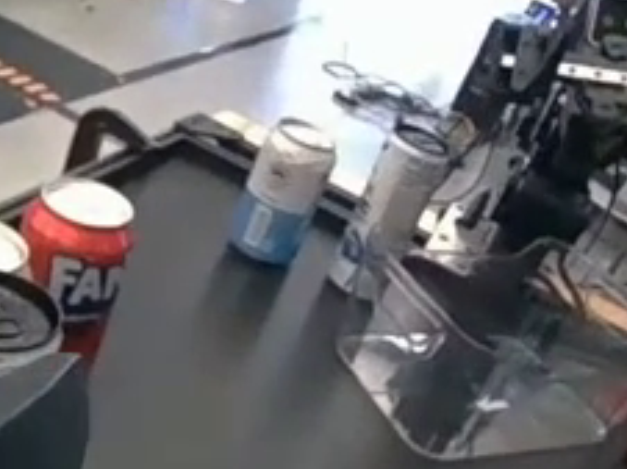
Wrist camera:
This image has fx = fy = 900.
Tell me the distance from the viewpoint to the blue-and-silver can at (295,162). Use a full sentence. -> The distance from the camera to the blue-and-silver can at (295,162) is 30.6 inches.
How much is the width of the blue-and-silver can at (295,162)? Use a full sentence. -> The real-world width of the blue-and-silver can at (295,162) is close to 2.4 inches.
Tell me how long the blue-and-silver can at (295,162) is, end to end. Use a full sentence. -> The estimate for the length of the blue-and-silver can at (295,162) is 5.1 inches.
